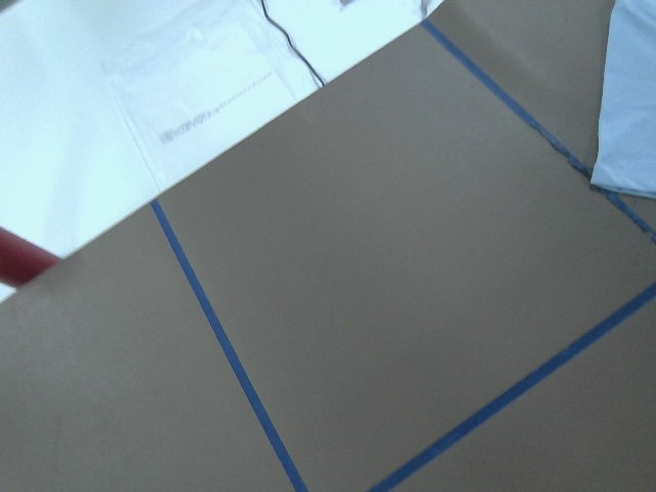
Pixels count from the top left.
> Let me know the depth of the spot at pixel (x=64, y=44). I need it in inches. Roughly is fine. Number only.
34
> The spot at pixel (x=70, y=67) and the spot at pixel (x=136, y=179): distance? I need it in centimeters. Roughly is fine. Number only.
30
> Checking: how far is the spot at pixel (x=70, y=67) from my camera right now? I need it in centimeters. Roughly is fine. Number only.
85
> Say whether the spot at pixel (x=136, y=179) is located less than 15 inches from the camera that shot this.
No
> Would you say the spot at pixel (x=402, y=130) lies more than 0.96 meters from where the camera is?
No
